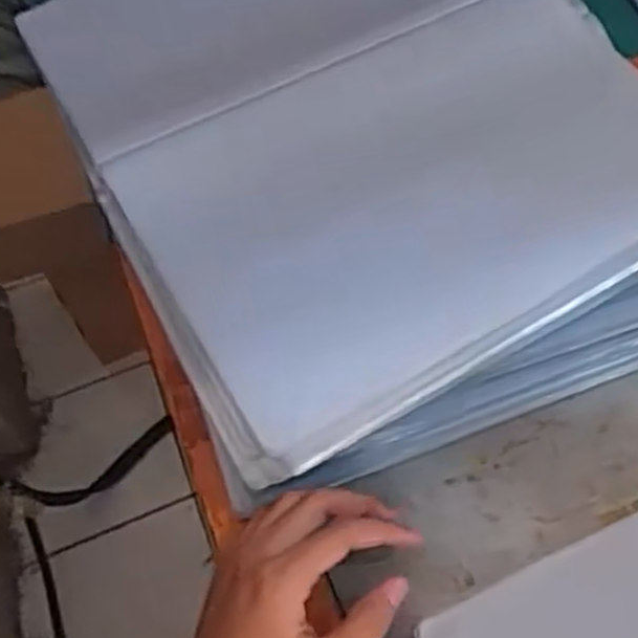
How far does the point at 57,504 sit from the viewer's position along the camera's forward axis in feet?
4.328

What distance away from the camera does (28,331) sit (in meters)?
1.831

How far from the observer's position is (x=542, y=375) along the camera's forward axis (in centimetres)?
48.1

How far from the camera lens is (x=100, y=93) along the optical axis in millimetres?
640

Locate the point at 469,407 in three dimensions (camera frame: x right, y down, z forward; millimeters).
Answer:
(89, 51, 479)

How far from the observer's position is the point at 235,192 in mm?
673

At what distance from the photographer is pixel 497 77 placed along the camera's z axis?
571mm

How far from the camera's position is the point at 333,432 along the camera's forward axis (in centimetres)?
45.0

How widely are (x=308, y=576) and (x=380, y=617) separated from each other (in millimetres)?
40

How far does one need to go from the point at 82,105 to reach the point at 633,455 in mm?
434

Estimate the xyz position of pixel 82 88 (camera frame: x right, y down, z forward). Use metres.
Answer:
(-0.156, -0.157, 0.642)

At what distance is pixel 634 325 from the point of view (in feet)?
1.581

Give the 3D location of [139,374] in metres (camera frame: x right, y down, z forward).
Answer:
(-0.294, 0.101, 1.536)

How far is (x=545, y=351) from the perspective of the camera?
47.4 cm
